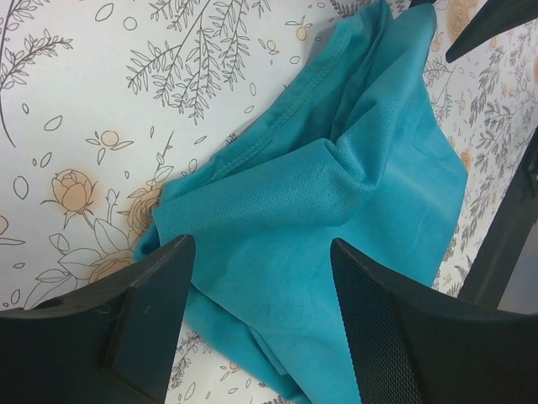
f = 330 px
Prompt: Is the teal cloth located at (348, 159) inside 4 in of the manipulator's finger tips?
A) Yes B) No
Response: A)

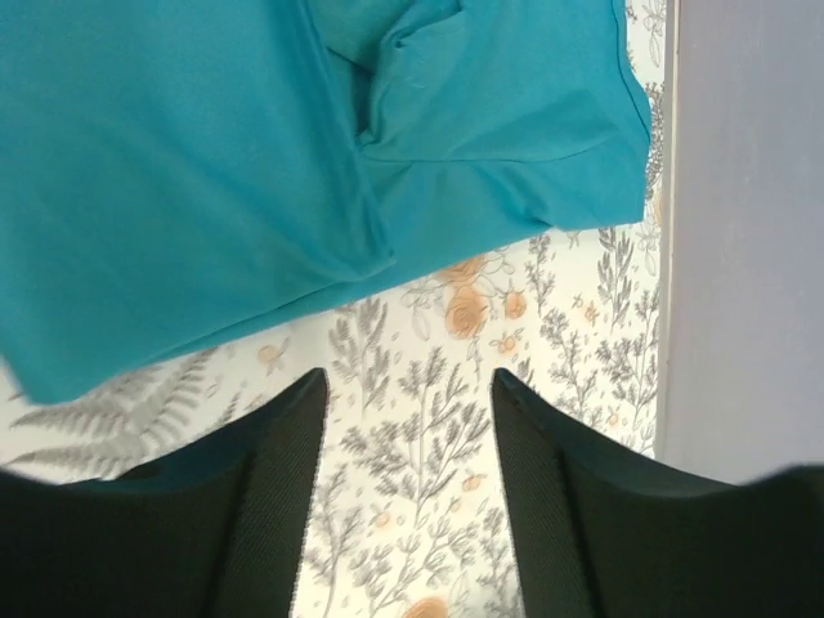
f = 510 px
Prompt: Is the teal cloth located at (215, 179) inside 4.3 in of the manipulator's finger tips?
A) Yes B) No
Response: B)

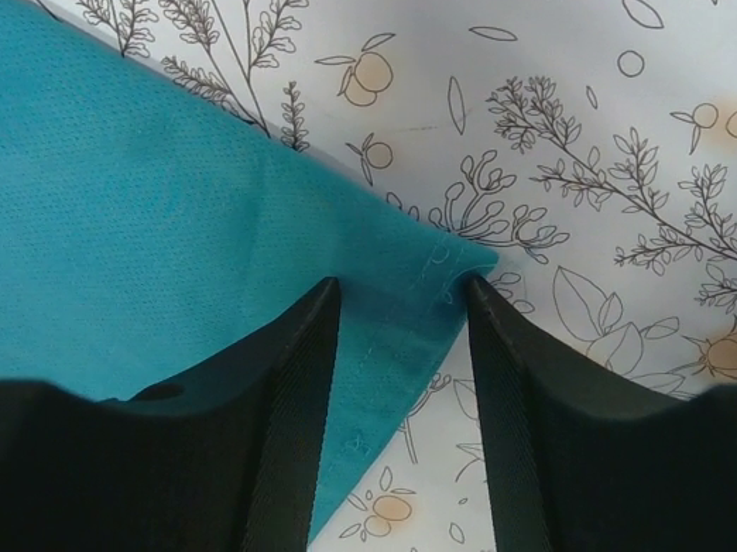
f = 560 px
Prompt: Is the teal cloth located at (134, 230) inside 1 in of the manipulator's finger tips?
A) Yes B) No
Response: B)

